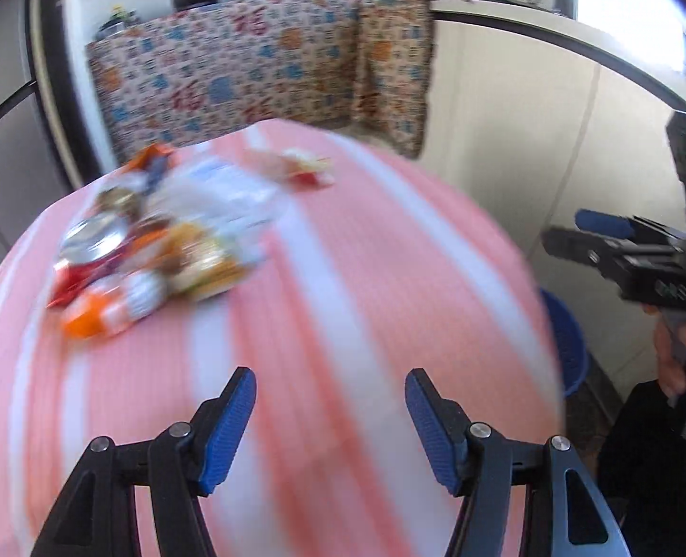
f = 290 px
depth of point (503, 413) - 13.4 centimeters.
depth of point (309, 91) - 90.9 centimeters.
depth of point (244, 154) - 34.3 centimeters.
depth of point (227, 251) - 15.2 centimeters.
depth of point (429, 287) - 19.6 centimeters.
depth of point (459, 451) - 6.5 centimeters.
